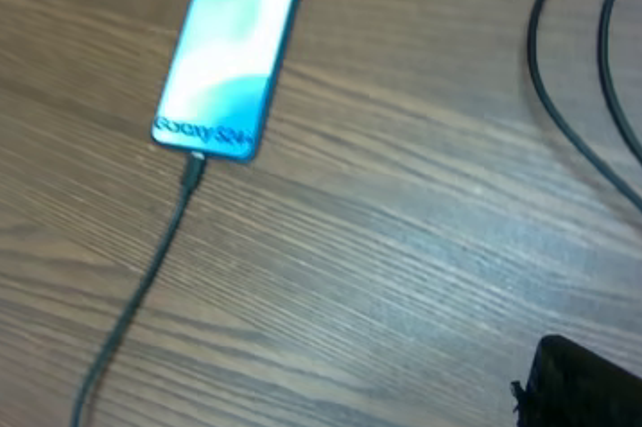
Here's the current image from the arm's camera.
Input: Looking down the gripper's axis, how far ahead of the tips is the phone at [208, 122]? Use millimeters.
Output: 278 mm
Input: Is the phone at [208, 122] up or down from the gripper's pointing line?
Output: down
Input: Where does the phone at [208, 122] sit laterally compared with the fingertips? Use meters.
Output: left: 0.028 m
